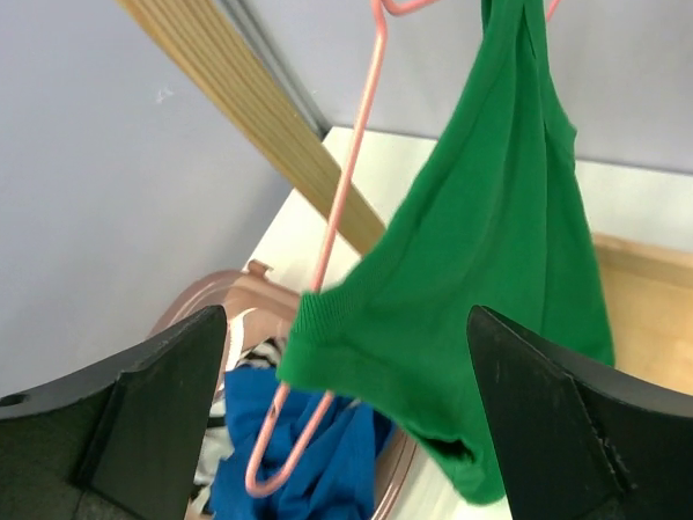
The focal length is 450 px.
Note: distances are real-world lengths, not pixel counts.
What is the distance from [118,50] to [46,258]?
0.288m

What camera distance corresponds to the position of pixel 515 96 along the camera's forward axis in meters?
0.277

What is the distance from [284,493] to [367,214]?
0.303 metres

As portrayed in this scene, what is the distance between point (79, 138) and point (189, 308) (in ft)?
0.895

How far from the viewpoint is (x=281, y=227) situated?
0.820 metres

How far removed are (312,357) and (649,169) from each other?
602mm

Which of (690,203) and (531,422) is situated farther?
(690,203)

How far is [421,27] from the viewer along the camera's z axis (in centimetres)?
57.3

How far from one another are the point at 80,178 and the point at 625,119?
2.289 feet

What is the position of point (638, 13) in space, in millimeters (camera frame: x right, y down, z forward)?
(282, -238, 429)

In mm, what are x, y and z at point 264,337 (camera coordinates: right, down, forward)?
(-127, 120, 705)

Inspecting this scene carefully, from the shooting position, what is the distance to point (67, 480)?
0.222ft

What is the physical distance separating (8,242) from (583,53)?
71.0cm

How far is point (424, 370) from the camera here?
27.8 centimetres

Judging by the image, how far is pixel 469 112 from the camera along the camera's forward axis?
0.802 ft

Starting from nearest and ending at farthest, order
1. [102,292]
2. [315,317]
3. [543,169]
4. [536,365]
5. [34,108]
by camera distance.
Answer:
[536,365] < [315,317] < [543,169] < [34,108] < [102,292]

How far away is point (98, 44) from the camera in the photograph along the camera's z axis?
56.6 centimetres

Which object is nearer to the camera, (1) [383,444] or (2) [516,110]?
(2) [516,110]

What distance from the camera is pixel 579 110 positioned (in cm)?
56.9

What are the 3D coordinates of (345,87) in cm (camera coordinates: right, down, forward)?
(-0.2, -29.4, 77.0)

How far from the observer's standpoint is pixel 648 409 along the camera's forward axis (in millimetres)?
66

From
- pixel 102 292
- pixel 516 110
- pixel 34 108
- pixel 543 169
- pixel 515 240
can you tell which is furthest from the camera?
pixel 102 292
